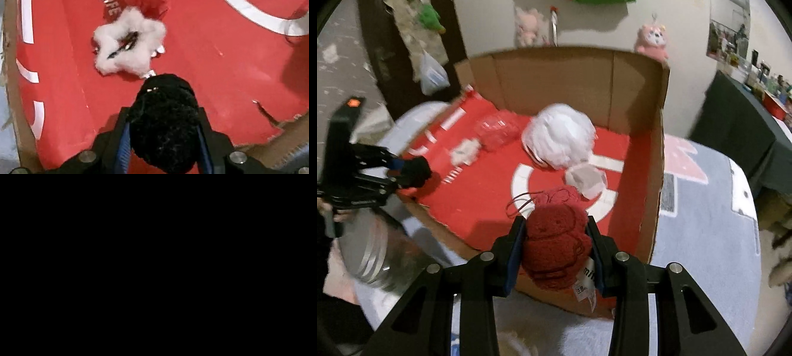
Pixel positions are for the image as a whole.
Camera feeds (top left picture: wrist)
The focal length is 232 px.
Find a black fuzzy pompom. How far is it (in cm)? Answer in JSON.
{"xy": [164, 125], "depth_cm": 9.3}
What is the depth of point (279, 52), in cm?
18.8
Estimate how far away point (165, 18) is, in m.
0.212
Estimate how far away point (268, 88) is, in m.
0.170
